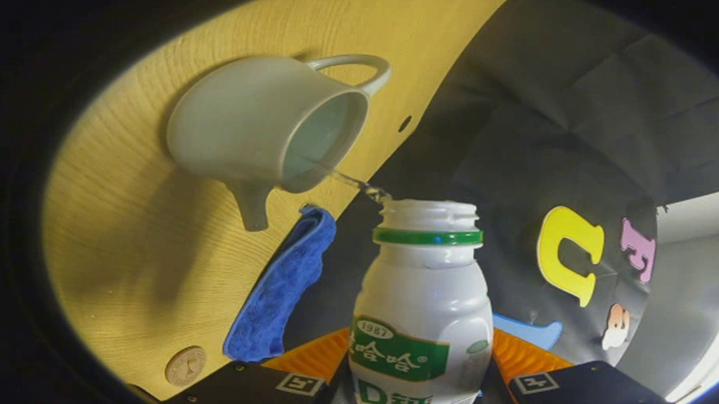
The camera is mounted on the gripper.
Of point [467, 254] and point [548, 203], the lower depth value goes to point [467, 254].
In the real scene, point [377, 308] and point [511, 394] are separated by 6.5 cm, point to point.
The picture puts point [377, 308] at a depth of 7.8 cm.
